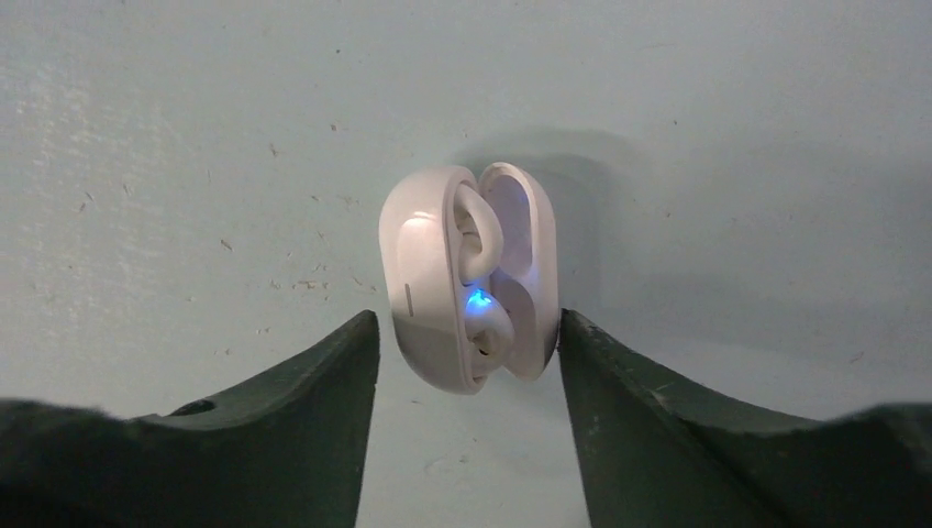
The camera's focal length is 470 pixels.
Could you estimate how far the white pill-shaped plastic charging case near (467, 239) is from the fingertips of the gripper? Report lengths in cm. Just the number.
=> 3.6
